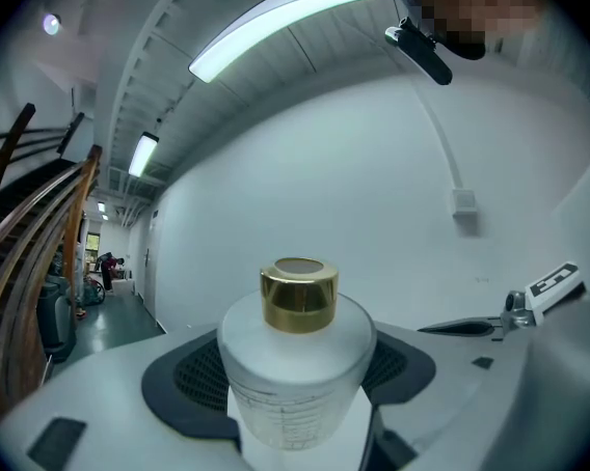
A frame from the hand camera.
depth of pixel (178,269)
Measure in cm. 137.4
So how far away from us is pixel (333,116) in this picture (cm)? 76.5
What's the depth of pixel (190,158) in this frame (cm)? 186.4
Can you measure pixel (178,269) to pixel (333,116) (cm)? 184.6
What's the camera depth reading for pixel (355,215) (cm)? 60.7
